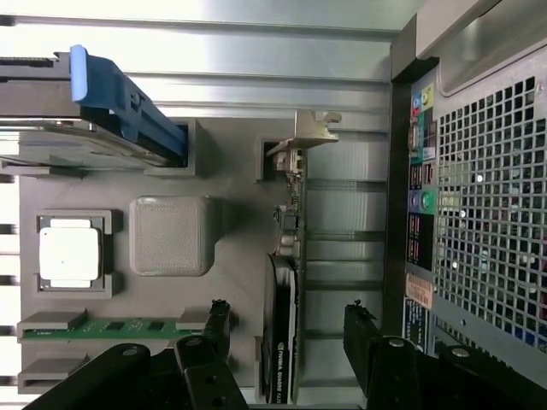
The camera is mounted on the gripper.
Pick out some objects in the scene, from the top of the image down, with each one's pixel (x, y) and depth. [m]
hard drive blue bracket: [97, 82], 0.101 m
green RAM module: [166, 329], 0.242 m

